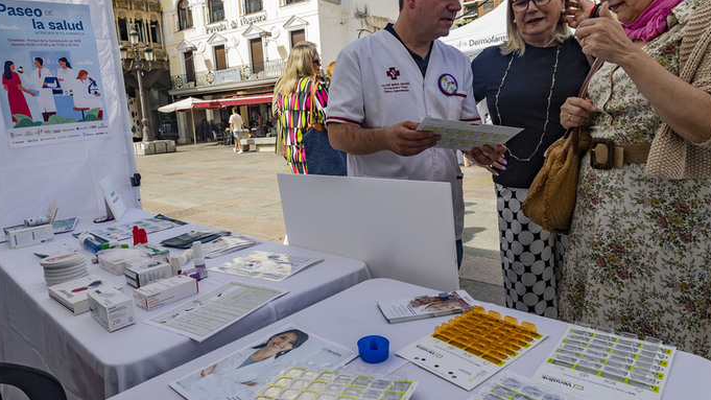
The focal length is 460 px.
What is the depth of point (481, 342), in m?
1.099
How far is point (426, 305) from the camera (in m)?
1.327
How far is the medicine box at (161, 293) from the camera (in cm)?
152.6
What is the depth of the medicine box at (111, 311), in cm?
135.3
